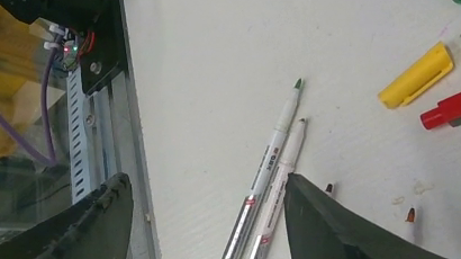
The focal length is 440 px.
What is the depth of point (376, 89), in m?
0.250
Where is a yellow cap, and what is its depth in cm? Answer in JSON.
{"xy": [434, 64], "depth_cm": 22.1}
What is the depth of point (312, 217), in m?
0.108
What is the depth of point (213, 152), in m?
0.329
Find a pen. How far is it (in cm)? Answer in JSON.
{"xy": [247, 214], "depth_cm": 28.6}
